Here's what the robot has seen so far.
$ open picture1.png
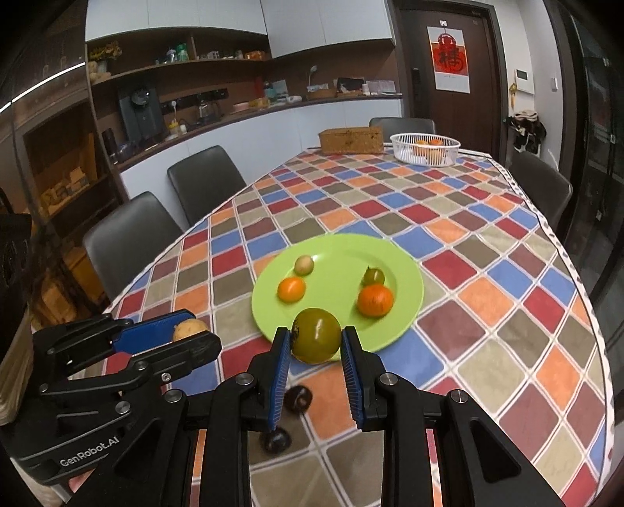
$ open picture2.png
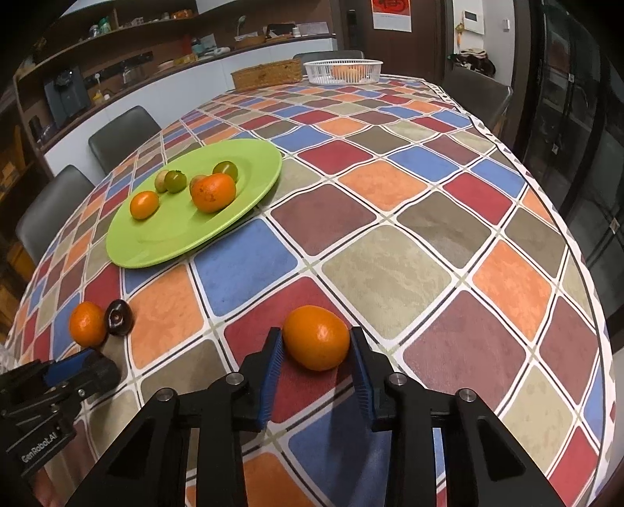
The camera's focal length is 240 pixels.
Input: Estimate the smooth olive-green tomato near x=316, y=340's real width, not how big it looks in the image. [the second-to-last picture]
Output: About 23 millimetres, judging by the image.
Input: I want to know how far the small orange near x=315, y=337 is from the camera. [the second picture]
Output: The depth is 105 millimetres.
